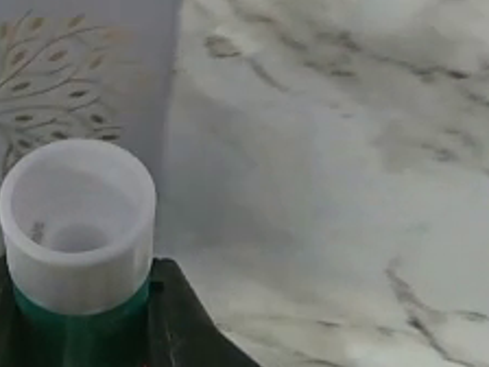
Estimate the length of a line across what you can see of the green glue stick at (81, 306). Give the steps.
Physical size ≈ 1.7 cm
Edge pixels: (20, 306), (145, 306)
Size in pixels = 145 − 20 = 125 px
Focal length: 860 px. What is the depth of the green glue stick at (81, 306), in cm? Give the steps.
Distance from the camera = focal length × physical size / size in pixels = 860 × 1.7 / 125 = 11.7 cm
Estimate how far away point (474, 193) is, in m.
0.13
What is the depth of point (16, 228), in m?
0.11
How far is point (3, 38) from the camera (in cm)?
13.5
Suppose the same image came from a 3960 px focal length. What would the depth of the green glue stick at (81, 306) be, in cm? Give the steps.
Distance from the camera = focal length × physical size / size in pixels = 3960 × 1.7 / 125 = 53.9 cm
